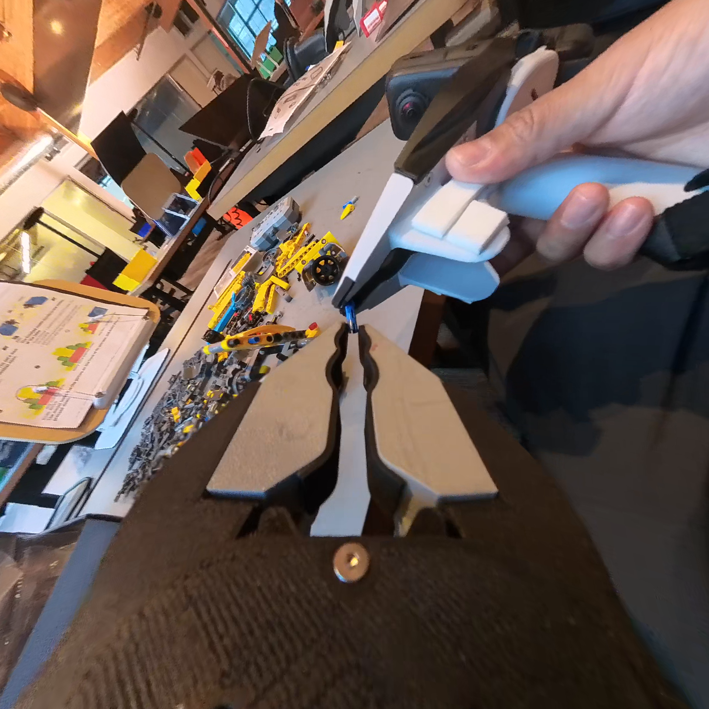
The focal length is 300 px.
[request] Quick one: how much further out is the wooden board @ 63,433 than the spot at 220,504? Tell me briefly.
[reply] 0.395 m.
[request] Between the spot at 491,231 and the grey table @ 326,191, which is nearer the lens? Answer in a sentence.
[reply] The spot at 491,231 is closer to the camera.
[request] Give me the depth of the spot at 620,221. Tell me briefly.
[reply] Close to 0.119 m.
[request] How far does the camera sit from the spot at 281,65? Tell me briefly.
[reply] Depth: 2.613 m.
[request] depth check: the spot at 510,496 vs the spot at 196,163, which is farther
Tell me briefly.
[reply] Probably the spot at 196,163.
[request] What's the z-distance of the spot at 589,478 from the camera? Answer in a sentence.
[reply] The depth is 0.189 m.
